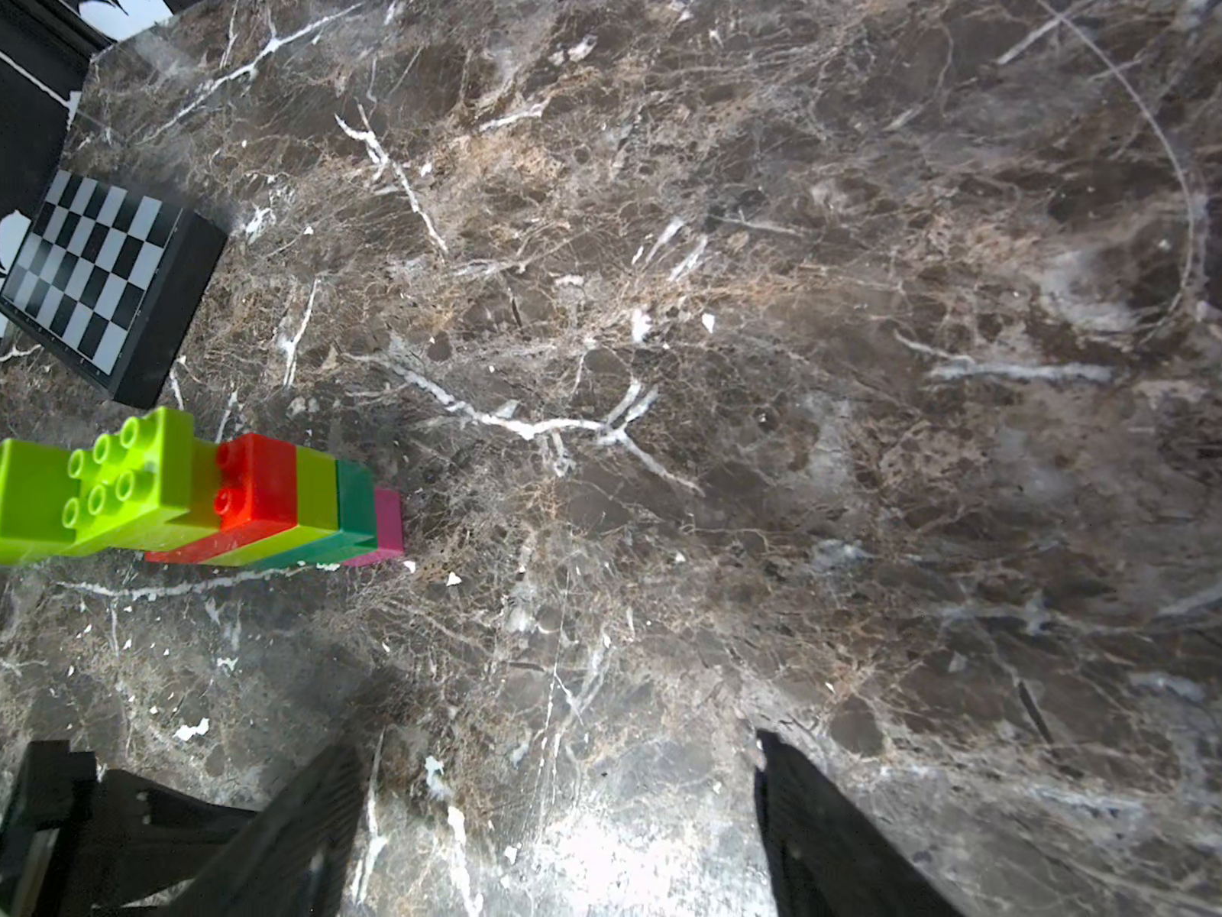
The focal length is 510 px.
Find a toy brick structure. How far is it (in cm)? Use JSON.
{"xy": [262, 501], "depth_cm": 18.5}
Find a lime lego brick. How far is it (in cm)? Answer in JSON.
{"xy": [12, 485], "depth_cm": 16.2}
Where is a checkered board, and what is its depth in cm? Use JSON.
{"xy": [98, 278], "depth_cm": 41.5}
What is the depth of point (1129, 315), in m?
0.167
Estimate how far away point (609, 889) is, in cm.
19.8
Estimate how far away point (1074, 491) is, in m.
0.164
